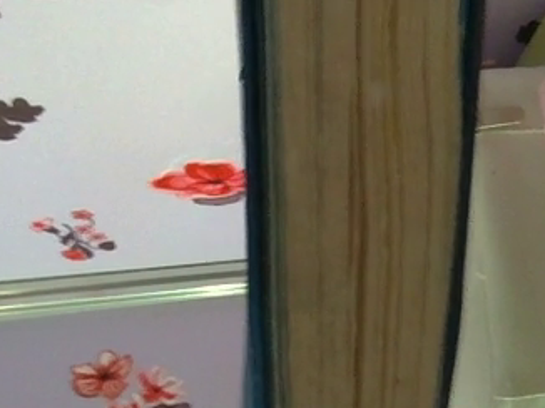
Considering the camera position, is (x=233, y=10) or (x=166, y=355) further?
(x=166, y=355)

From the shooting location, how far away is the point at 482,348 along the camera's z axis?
1.232 ft

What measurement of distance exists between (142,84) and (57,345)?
411mm

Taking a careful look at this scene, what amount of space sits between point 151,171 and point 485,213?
1.096 ft

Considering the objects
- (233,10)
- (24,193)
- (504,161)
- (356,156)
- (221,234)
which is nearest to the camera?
(356,156)

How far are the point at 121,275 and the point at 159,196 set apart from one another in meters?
0.187

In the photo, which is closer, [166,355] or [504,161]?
[504,161]

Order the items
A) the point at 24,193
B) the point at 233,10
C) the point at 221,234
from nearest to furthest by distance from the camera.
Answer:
the point at 233,10 < the point at 24,193 < the point at 221,234

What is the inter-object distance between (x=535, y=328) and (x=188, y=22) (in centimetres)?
29.7

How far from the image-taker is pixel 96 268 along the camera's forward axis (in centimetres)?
77.9

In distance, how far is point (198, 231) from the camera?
2.379ft

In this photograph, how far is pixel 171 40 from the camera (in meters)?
0.460

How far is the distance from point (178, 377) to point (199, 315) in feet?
0.255

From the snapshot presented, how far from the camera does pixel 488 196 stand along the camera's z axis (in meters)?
0.371

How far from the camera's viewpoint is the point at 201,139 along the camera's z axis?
57.1 cm

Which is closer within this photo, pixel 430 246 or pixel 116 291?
pixel 430 246

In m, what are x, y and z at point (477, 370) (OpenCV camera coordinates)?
(0.124, 0.101, 0.384)

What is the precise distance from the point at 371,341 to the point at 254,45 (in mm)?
25

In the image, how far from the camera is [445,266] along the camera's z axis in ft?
0.172

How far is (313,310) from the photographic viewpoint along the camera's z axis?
0.051 metres

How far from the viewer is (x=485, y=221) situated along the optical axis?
0.372 metres

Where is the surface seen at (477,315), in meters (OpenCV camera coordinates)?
(0.123, 0.067, 0.381)

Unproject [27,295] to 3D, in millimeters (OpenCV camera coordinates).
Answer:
(-285, 107, 784)
